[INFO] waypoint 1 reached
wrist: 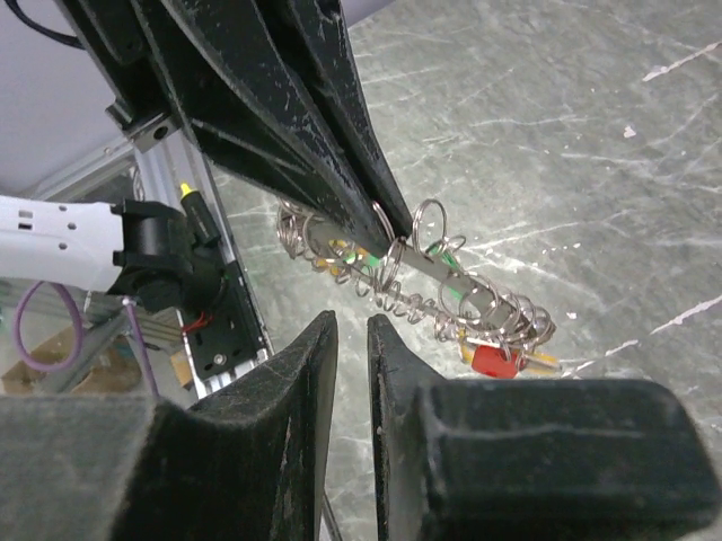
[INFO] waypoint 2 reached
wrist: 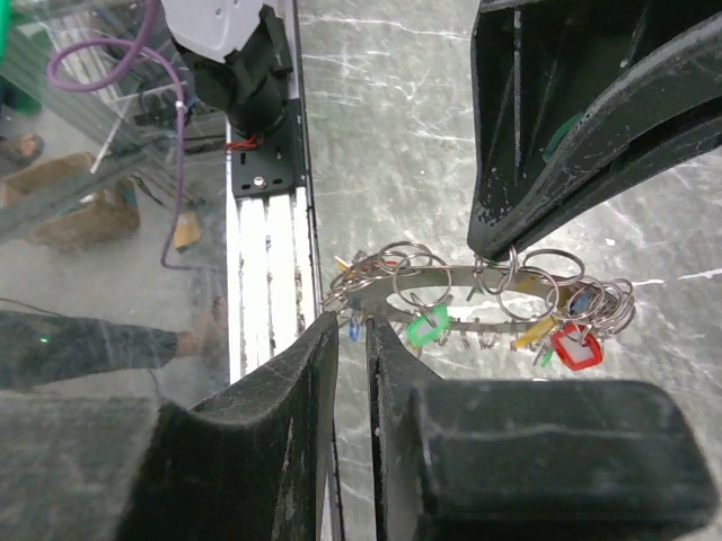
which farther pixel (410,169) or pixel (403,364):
pixel (410,169)
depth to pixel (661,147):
10 cm
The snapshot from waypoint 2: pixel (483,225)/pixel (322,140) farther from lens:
pixel (322,140)
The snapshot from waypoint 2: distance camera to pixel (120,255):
50 cm
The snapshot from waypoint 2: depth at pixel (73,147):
55 cm
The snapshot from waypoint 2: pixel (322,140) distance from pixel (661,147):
43 cm
